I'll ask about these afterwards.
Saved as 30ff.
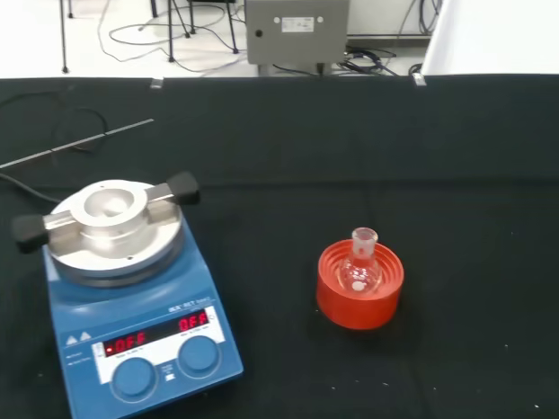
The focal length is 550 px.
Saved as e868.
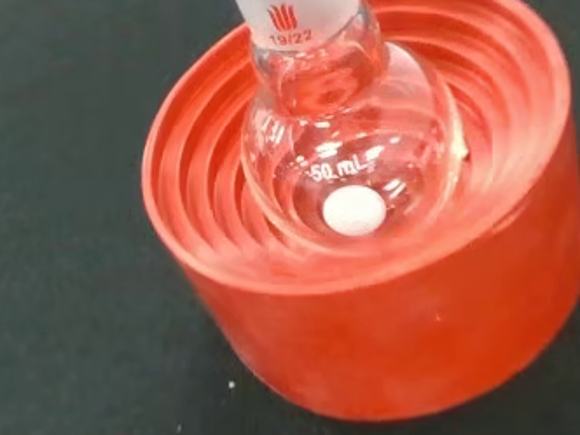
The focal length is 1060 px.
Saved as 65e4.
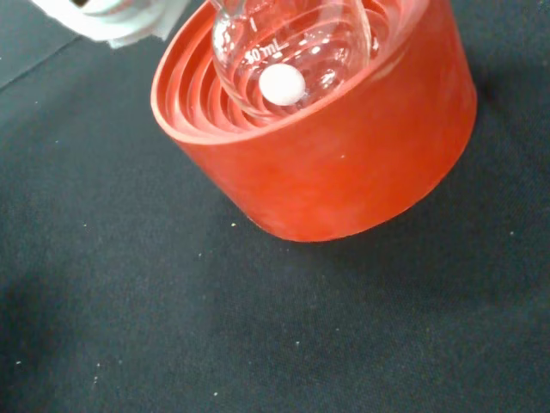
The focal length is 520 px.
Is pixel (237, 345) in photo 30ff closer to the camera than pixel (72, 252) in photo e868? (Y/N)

N

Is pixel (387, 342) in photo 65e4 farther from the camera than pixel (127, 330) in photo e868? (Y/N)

N

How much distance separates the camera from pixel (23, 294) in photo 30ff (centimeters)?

63.6 cm

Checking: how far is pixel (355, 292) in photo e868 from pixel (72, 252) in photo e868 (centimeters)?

12.3 cm

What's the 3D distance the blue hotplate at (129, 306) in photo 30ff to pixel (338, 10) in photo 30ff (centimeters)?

207.8 cm

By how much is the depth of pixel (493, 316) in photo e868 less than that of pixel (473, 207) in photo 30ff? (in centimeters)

55.4 cm

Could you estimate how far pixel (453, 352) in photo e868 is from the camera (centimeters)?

22.0 cm

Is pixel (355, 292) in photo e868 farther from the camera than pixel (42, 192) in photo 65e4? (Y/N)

N

